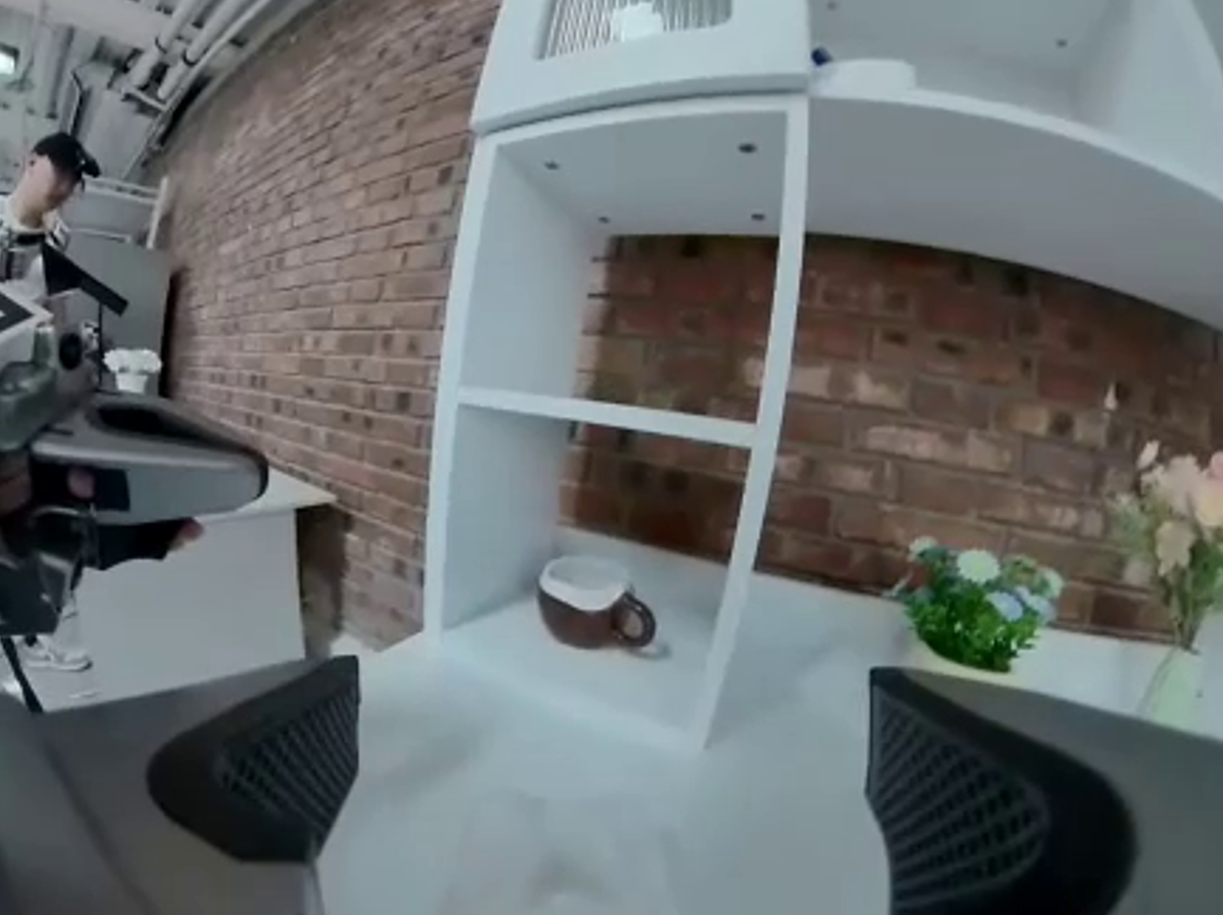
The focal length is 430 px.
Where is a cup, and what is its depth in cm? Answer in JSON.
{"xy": [588, 600], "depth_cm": 39.1}
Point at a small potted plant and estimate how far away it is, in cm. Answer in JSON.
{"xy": [975, 608], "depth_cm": 30.6}
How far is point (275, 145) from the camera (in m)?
1.006
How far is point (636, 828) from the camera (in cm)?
22.2
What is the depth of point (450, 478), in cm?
37.9
